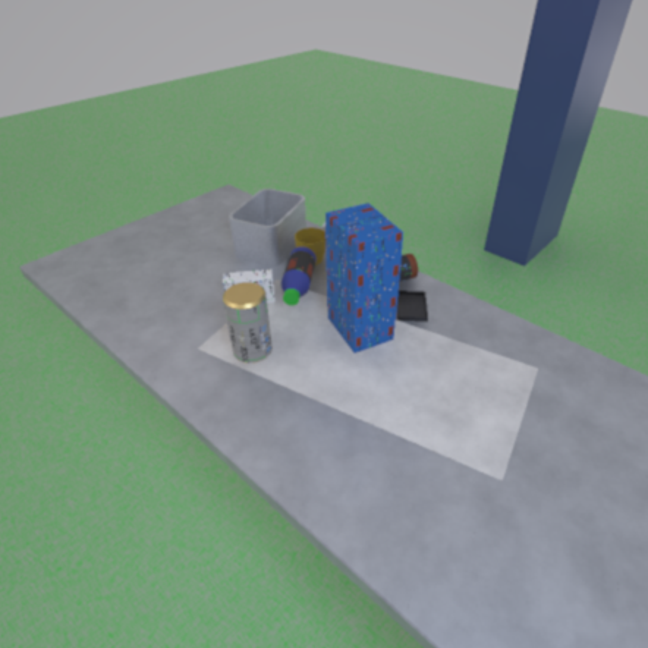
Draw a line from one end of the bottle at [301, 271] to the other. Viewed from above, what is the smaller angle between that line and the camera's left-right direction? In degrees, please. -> 83°
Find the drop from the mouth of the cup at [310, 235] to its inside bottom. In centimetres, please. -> 5 cm
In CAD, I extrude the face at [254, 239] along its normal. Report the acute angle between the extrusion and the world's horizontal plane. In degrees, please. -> 0°
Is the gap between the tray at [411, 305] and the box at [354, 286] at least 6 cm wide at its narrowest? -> no
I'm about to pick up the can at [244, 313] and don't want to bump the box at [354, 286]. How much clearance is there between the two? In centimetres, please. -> 12 cm
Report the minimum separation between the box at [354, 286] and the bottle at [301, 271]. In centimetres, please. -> 6 cm
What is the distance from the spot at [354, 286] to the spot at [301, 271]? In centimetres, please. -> 21 cm
